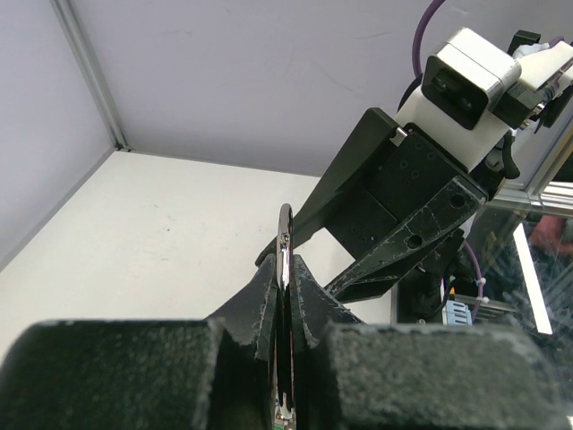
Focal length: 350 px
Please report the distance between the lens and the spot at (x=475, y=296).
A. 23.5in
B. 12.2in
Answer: A. 23.5in
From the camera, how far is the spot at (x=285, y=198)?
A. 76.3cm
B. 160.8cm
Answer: A. 76.3cm
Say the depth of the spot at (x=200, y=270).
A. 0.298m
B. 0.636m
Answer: B. 0.636m
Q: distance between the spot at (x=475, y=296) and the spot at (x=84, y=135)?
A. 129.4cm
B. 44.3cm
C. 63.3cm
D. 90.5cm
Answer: D. 90.5cm
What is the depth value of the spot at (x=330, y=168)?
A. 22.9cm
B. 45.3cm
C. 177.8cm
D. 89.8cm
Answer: A. 22.9cm
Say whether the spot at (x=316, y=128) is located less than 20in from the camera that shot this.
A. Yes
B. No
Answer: B. No
